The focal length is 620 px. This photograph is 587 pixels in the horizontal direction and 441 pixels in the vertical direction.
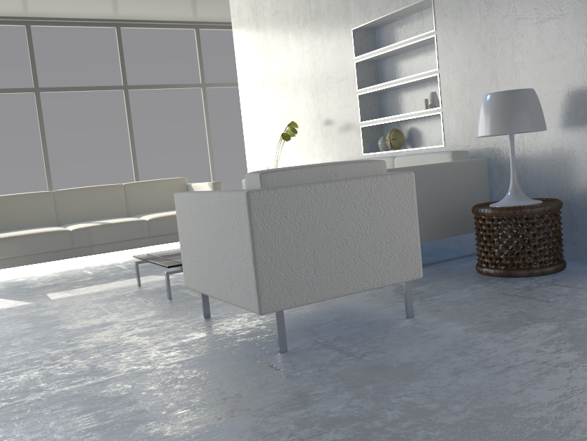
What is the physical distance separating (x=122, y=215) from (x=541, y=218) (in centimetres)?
351

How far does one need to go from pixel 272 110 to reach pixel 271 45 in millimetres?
616

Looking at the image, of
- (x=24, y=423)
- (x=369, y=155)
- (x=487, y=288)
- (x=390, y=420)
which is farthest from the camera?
(x=369, y=155)

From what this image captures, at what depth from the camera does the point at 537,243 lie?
3044 millimetres

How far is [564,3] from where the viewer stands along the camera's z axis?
3215mm

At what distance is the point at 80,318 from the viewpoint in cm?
316

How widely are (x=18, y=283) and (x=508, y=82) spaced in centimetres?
366

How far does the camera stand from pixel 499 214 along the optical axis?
307 centimetres

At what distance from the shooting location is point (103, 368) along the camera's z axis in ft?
7.46

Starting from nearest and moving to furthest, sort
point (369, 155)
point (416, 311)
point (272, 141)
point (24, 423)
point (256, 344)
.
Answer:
1. point (24, 423)
2. point (256, 344)
3. point (416, 311)
4. point (369, 155)
5. point (272, 141)

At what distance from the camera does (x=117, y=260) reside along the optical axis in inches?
213

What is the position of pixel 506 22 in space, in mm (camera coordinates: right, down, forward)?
(1226, -1138, 3547)

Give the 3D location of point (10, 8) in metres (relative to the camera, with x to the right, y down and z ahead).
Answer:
(-2.83, -2.12, 6.25)

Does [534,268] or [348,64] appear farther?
[348,64]

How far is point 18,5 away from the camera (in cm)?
618

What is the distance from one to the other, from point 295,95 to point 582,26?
118 inches

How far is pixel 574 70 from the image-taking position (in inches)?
126

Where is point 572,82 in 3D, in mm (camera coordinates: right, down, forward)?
(1463, -723, 3230)

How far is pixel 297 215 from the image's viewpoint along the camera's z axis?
223 cm

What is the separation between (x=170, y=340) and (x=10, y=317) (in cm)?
132

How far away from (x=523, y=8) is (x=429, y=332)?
2.11m

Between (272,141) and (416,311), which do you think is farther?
(272,141)

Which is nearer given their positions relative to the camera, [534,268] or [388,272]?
[388,272]
